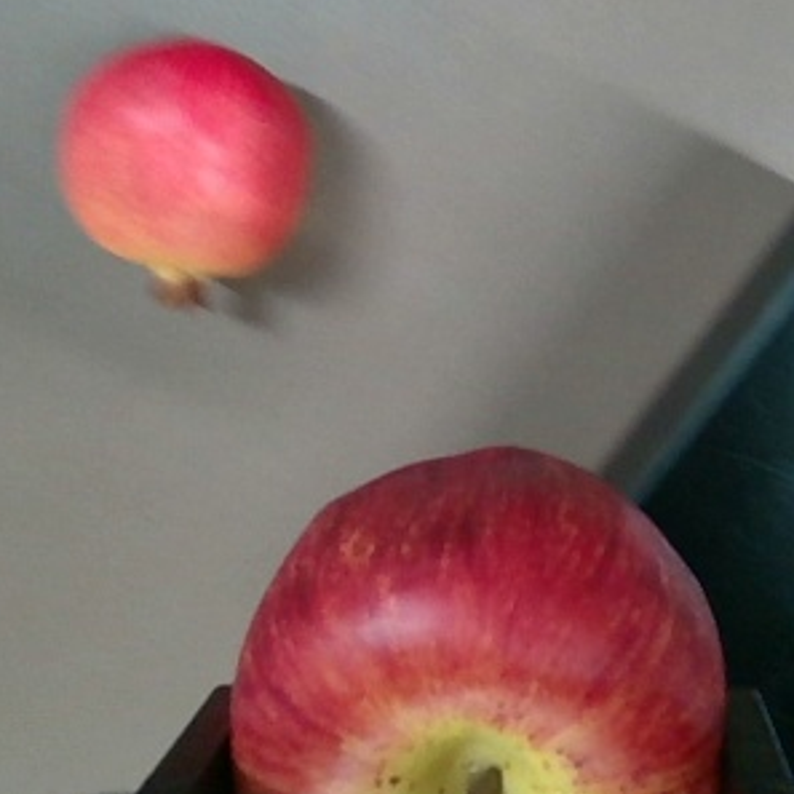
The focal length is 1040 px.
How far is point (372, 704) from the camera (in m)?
0.129
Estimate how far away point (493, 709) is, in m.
0.129
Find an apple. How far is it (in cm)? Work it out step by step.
Location: (479, 715)
Opposite edges: (233, 757), (724, 696)
Apparent size = √((724 - 233)² + (757 - 696)²) = 495 px
Actual size ≈ 6.6 cm
Distance from the camera = focal length · actual size / apparent size = 1040 · 6.6 / 495 = 13.9 cm
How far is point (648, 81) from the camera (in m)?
0.370
